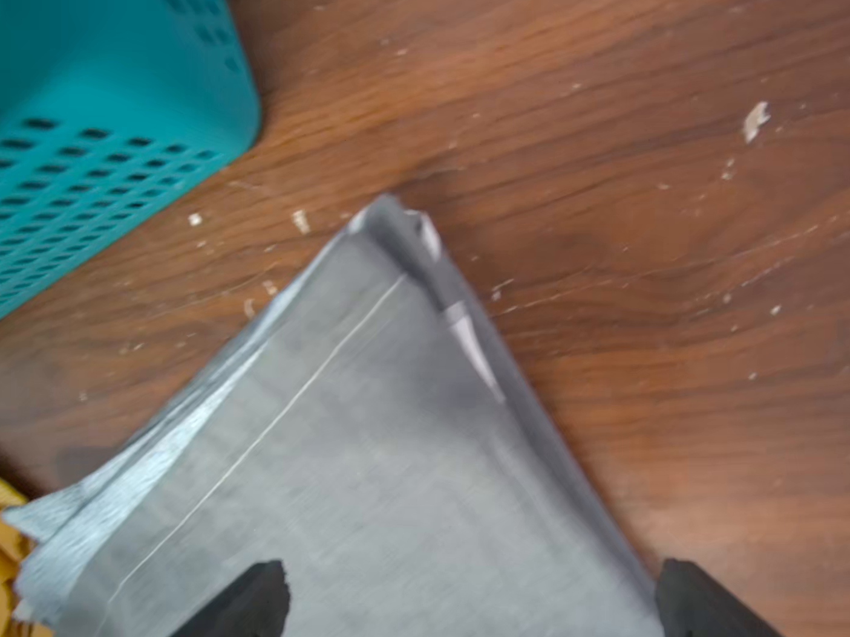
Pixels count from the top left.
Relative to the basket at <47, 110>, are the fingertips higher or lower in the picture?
Lower.

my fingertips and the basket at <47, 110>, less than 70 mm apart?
No.

